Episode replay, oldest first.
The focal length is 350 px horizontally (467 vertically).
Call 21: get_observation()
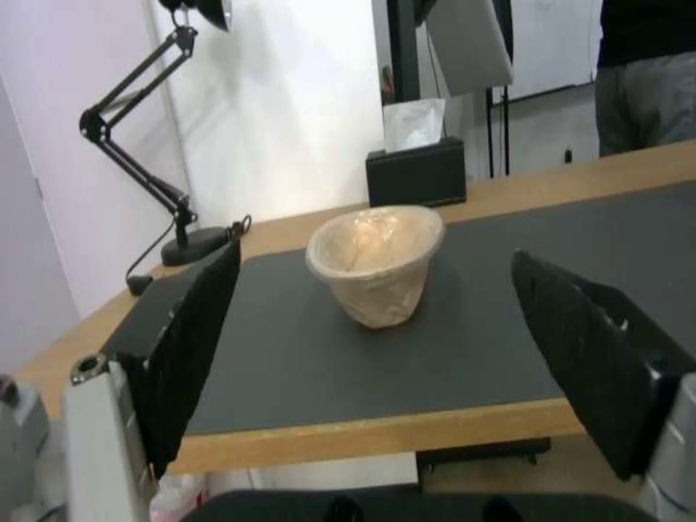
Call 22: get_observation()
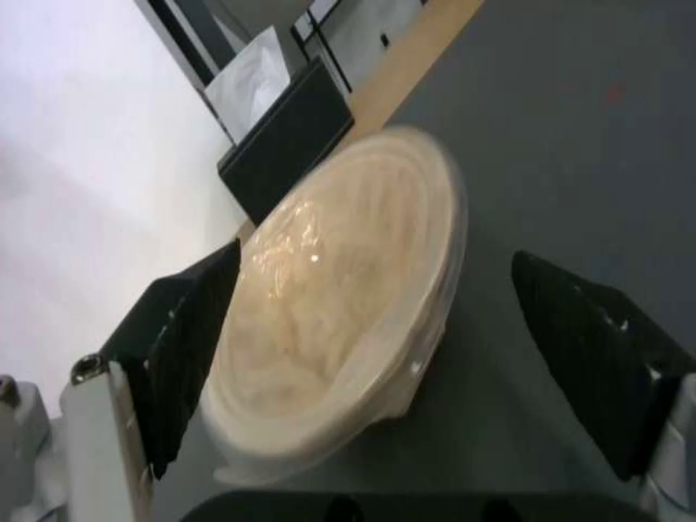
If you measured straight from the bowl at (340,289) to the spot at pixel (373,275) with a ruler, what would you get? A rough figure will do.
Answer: 0.03 meters.
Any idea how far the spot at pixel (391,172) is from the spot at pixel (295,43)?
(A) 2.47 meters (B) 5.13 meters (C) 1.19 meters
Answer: A
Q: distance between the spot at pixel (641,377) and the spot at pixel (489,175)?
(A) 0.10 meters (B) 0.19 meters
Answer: B
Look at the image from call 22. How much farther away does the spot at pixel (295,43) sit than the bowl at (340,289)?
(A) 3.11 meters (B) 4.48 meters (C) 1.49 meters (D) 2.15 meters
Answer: D
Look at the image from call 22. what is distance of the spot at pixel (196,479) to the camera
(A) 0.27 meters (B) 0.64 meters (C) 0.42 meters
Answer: A
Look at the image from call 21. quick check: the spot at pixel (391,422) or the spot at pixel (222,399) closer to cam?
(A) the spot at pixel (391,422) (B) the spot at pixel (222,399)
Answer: A
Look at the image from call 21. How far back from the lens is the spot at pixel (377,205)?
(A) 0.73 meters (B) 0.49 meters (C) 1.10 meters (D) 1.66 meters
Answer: A
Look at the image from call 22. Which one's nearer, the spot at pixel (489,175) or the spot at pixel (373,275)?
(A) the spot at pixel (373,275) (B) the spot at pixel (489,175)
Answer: A
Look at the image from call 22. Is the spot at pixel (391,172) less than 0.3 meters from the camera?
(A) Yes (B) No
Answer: A
